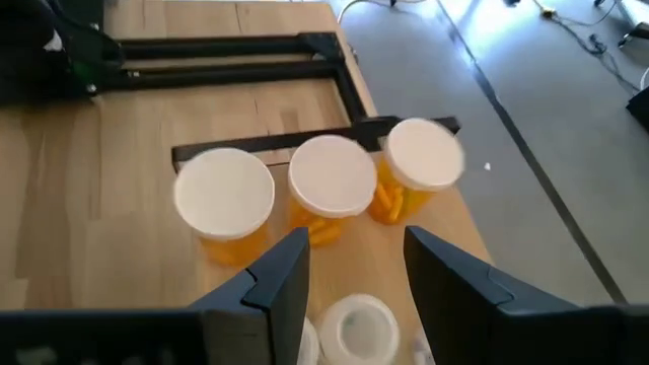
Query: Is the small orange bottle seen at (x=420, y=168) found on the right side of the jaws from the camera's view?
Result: yes
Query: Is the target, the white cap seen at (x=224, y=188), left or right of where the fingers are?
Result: left
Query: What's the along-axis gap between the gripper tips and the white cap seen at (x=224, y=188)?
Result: 4.4 centimetres
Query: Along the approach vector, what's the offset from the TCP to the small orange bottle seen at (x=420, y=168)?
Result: 7.3 centimetres
